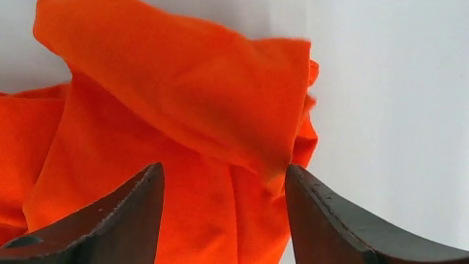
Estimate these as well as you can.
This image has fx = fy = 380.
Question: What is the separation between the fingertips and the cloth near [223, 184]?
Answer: Roughly 56 mm.

